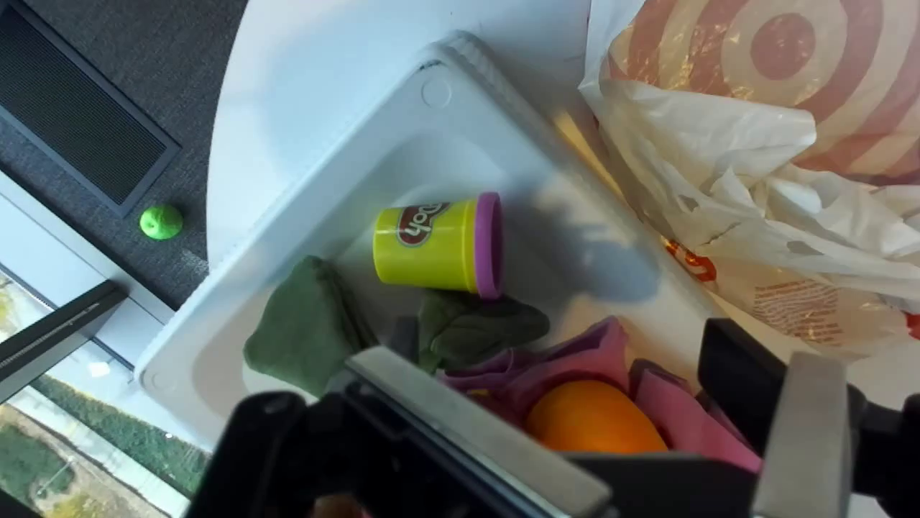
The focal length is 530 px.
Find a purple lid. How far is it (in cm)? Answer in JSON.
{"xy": [490, 246], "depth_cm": 23.0}
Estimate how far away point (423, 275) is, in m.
0.24
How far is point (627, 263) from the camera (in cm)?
26.5
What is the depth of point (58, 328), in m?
1.05
